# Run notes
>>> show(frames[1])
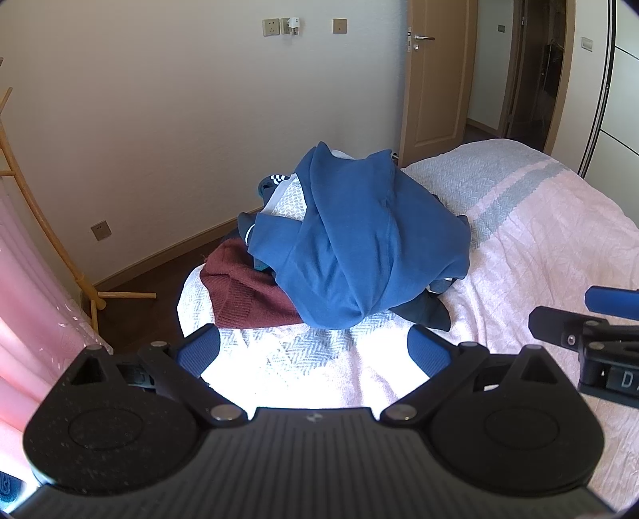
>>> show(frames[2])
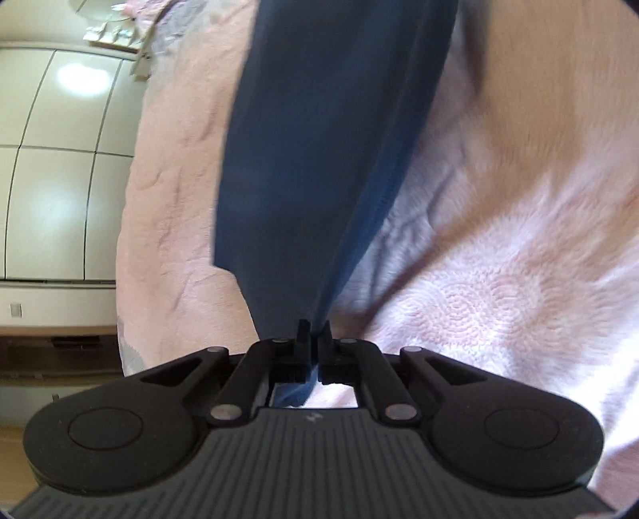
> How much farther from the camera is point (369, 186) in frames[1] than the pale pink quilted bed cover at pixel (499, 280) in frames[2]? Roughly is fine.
382mm
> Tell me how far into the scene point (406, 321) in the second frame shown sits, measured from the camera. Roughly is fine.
143mm
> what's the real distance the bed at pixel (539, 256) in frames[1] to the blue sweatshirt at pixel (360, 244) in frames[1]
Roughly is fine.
581mm
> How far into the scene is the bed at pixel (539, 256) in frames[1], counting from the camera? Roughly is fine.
650mm
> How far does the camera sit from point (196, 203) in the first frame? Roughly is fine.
1436mm
